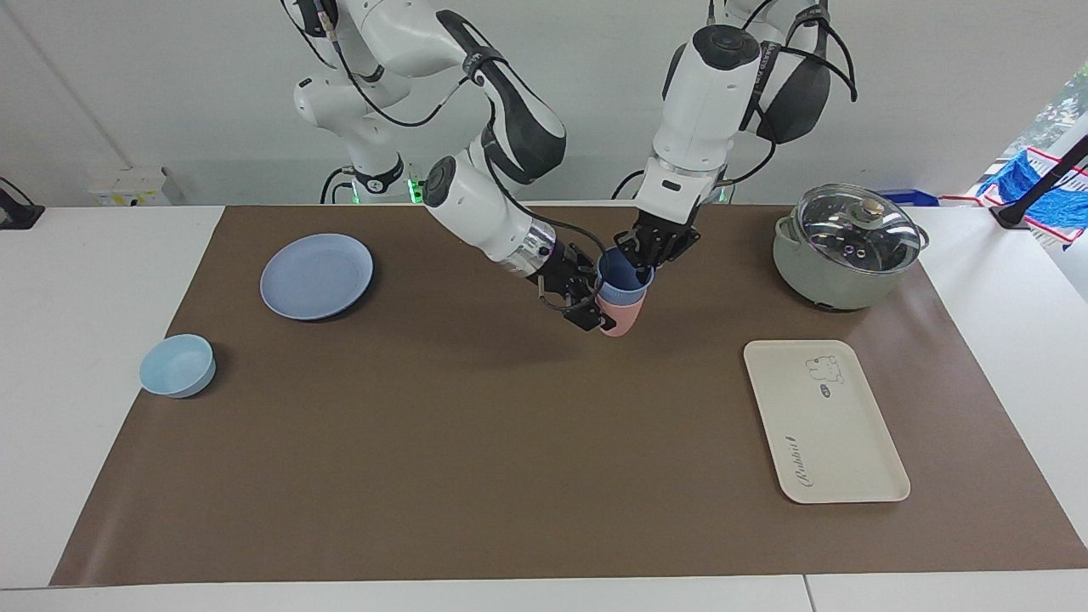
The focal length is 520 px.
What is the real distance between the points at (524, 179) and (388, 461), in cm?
52.3
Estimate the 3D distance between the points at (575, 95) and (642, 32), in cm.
27.7
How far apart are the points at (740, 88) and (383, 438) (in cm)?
75.8
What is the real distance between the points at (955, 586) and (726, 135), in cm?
77.6
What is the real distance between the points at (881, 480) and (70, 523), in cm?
130.8
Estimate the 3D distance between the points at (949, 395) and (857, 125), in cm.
123.6
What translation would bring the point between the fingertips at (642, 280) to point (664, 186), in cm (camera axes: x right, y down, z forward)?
-1.2, -9.7, -19.9
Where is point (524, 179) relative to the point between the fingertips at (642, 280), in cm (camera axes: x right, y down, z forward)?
-17.7, -13.1, -9.1
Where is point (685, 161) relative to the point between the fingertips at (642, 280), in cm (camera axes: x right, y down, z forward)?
1.0, -12.3, -20.7
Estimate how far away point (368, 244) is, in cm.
115.7
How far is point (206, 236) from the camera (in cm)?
116.8
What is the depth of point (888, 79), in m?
1.71
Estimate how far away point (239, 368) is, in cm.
97.8
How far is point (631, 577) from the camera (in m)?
0.79
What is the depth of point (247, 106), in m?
1.69
